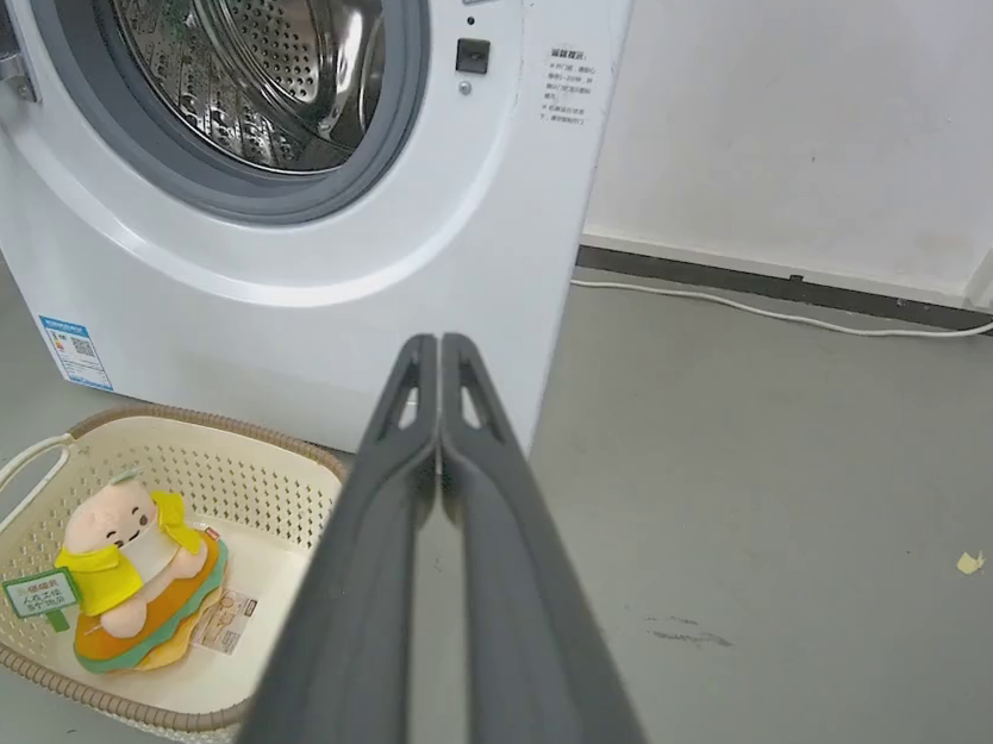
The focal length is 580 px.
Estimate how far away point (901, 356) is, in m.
0.89
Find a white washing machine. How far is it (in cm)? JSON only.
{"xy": [281, 80], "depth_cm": 82.2}
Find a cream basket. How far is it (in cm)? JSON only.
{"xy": [261, 481], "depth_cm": 58.4}
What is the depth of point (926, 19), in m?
0.71
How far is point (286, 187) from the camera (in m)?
0.52
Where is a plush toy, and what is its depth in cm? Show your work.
Pixel: (144, 562)
Edge pixels: (125, 475), (163, 665)
Span in the image = √((163 - 125)² + (665 - 475)²) = 194 px
Actual span ≈ 16.9 cm
Depth = focal length × actual span / span in the image = 580 × 16.9 / 194 = 50.5 cm
